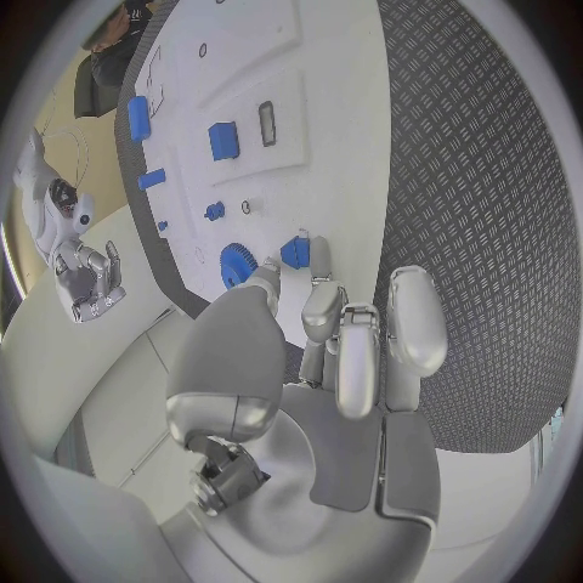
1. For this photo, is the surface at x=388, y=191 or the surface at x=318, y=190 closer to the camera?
The surface at x=388, y=191 sits closer.
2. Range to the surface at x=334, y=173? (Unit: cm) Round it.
I'd say 9 centimetres.
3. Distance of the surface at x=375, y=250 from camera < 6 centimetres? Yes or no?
No
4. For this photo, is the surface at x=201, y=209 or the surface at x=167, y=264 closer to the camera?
That would be the surface at x=201, y=209.
